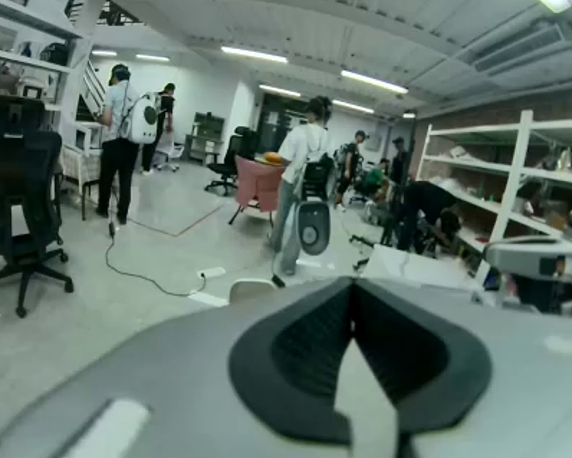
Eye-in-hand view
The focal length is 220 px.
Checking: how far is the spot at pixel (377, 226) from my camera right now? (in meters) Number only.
3.83
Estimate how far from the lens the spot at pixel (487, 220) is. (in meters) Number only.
2.10
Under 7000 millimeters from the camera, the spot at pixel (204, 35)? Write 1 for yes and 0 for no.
1
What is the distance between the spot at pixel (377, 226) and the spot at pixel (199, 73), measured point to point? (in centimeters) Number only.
552
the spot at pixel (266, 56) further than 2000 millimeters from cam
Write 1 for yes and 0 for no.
1
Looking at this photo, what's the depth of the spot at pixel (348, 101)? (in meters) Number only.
4.49
